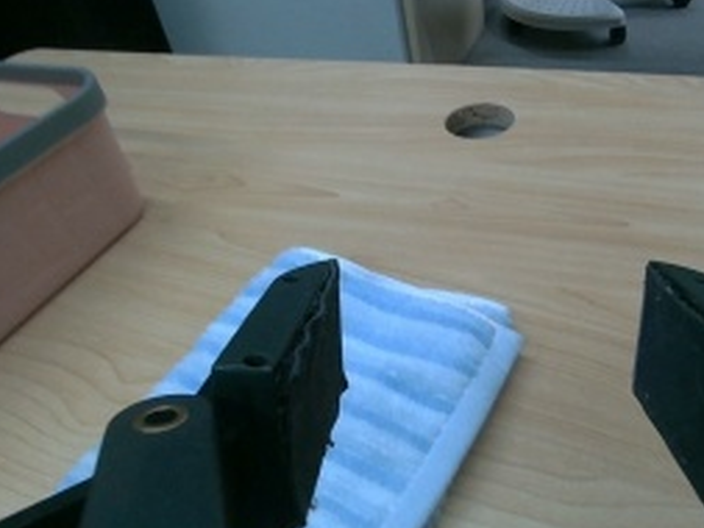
Looking through the camera, pixel [32, 54] is about 0.71 metres away.
distance from pixel [198, 257] to pixel [627, 257] is roughly 0.24 metres
Relative to the camera, pixel [198, 257] sits at a depth of 0.37 metres.
The depth of pixel [399, 471] is 0.22 metres.
From the viewpoint of this photo, pixel [427, 34] is 1.54 metres away.
The distance between the lens and pixel [627, 257] is 0.29 metres.
